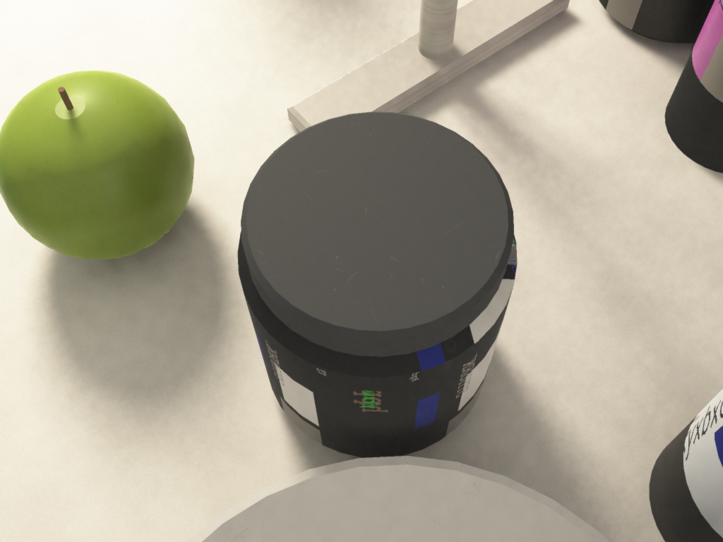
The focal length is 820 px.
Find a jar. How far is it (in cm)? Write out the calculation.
Location: (377, 279)
Edge pixels: (242, 291), (514, 277)
Apparent span = √((514 − 242)² + (291 − 277)²) = 272 px
Physical span ≈ 8.5 cm
Distance from the camera = focal length × physical span ÷ apparent span = 820 × 8.5 ÷ 272 = 25.6 cm
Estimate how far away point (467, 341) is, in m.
0.246
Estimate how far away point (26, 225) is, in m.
0.323
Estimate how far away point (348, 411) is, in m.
0.270
